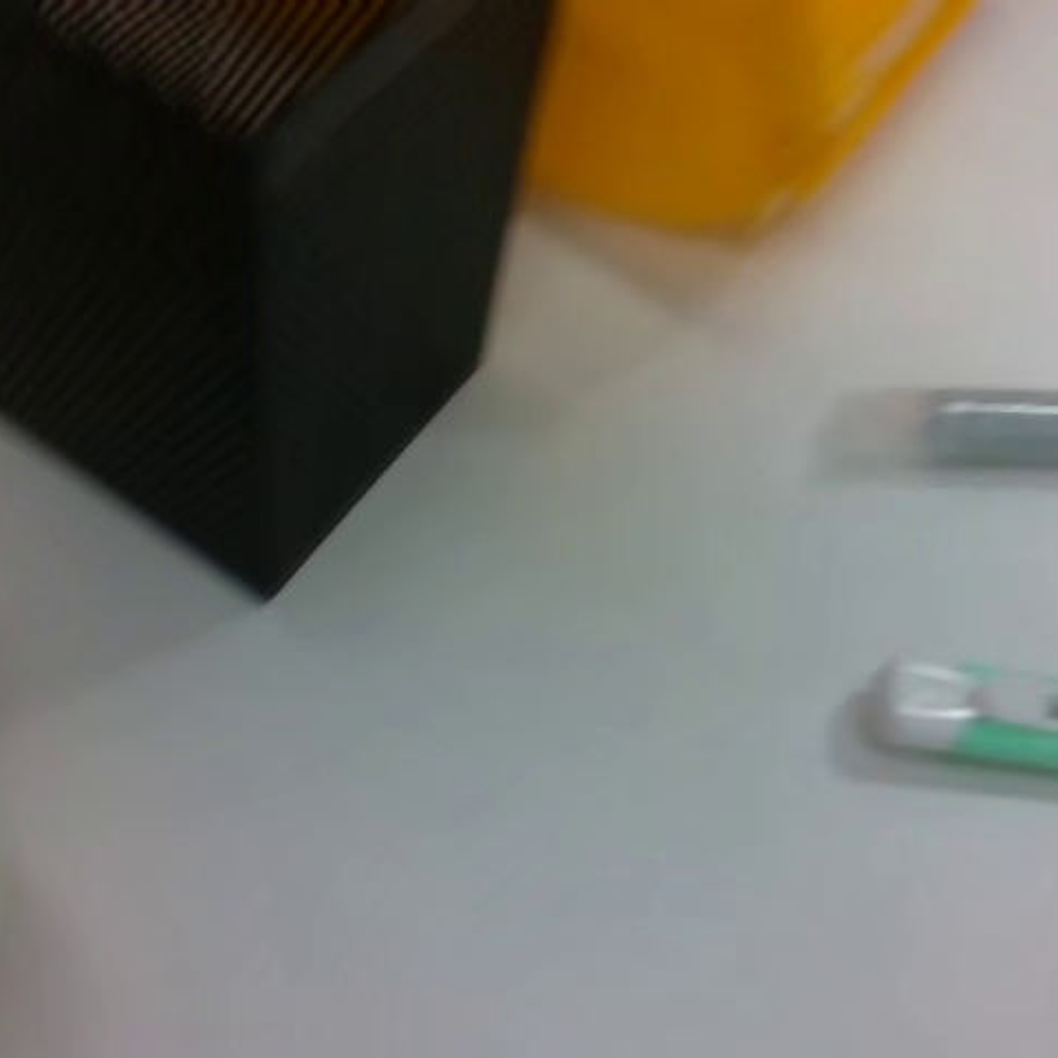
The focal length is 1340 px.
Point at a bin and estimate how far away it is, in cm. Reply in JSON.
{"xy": [739, 111], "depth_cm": 24.8}
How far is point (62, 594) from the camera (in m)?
0.251
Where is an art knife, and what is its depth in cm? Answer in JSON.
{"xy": [1015, 726], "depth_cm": 24.6}
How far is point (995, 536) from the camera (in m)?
0.276
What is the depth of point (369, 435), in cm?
24.6
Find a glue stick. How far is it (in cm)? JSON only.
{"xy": [1052, 428], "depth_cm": 28.1}
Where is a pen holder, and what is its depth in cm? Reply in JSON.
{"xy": [254, 285], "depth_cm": 17.7}
